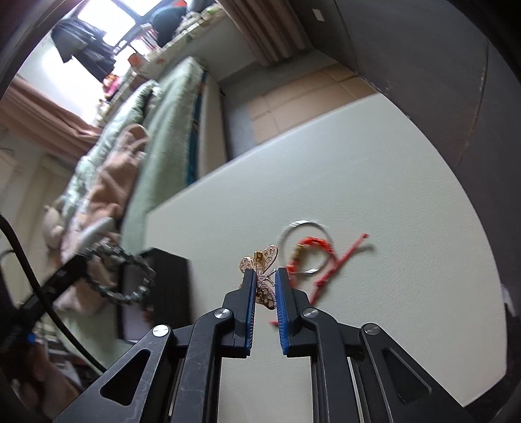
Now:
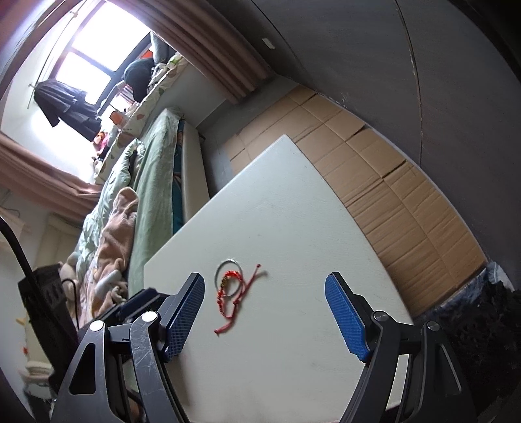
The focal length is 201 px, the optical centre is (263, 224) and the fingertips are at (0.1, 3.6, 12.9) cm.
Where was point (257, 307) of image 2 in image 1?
[357, 292]
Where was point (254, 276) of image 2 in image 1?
[354, 249]
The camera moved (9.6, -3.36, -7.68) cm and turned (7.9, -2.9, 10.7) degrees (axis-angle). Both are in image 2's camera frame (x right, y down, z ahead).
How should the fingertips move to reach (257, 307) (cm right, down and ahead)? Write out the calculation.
Match in image 1: (357, 292)
Lens distortion: large, but it has little effect on this depth
Without the rotation = (357, 292) rotated by (-7.9, 2.9, -10.7) degrees = (390, 305)
Shift in x = 390 - 257 = 133 px
Pixels from centre = 390 - 263 = 127 px
Depth = (focal length × move right - pixels from centre × move ahead) / shift = (201 × 9.6 - 127 × (-7.68)) / 133 = (1929.6 - (-975.36)) / 133 = 2904.96 / 133 = 21.8 cm
Right of the camera ≈ -0.7 cm
Down from the camera ≈ 9.6 cm
Offset = (right, down, depth) - fingertips = (-0.7, 9.6, 21.8) - (0.1, 3.6, 12.9) = (-0.8, 6.0, 8.9) cm
Between the fingers? no
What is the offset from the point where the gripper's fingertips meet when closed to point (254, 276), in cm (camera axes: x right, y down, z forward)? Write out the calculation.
Match in image 1: (354, 249)
Lens distortion: small
Without the rotation = (354, 249) rotated by (-7.9, 2.9, -10.7) degrees = (375, 259)
Shift in x = 375 - 254 = 121 px
Pixels from centre = 375 - 263 = 112 px
Depth = (focal length × move right - pixels from centre × move ahead) / shift = (201 × 9.6 - 112 × (-7.68)) / 121 = (1929.6 - (-860.16)) / 121 = 2789.76 / 121 = 23.1 cm
Right of the camera = (x - centre x) × depth / focal length = (254 - 263) × 23.1 / 201 = -1.0 cm
Down from the camera = (y - centre y) × depth / focal length = (276 - 224) × 23.1 / 201 = 6.0 cm
Offset = (right, down, depth) - fingertips = (-1.0, 6.0, 23.1) - (0.1, 3.6, 12.9) = (-1.1, 2.4, 10.2) cm
Between the fingers? no
